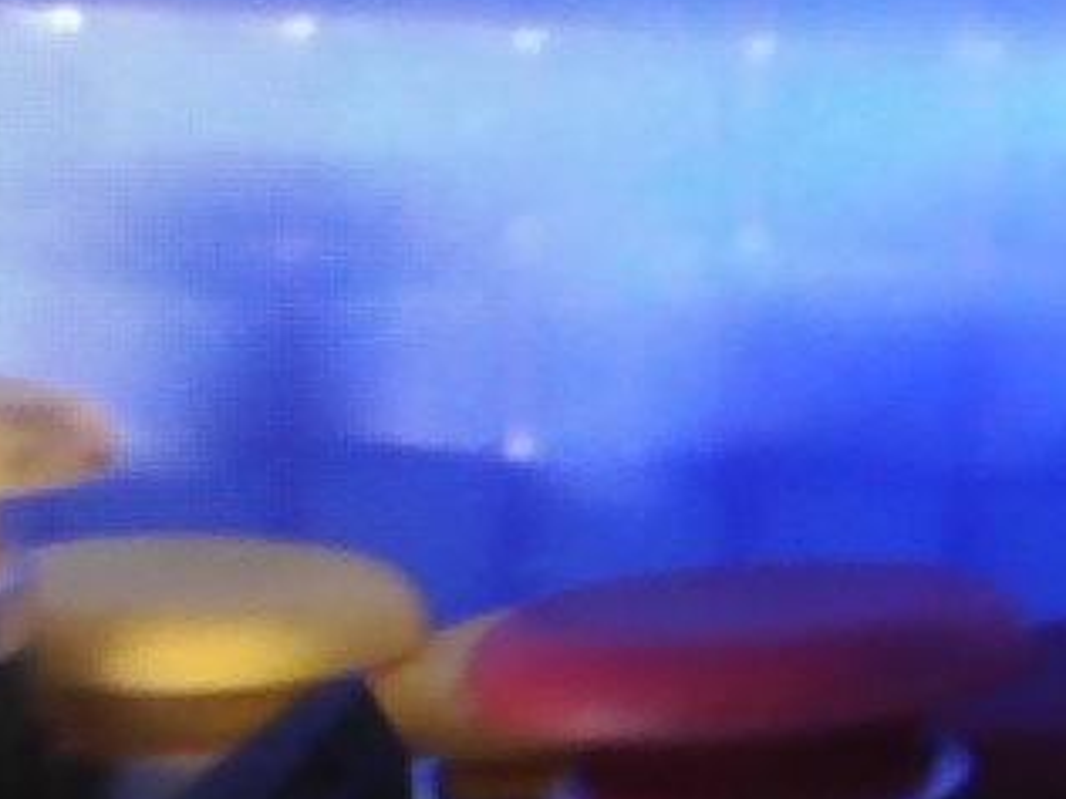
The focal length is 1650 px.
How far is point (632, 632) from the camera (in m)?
0.108
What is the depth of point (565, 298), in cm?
16.0
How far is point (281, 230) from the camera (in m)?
0.160
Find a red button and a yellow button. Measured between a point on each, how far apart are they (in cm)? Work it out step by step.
Red button: pixel (730, 689), depth ~ 9.9 cm
Yellow button: pixel (177, 638), depth ~ 12.6 cm
Offset across the image ~ 4.3 cm
Depth offset = 12.6 - 9.9 = 2.7 cm
Straight-line distance = sqrt(offset across the image**2 + depth offset**2) = sqrt(4.3**2 + 2.7**2) = 5.1 cm
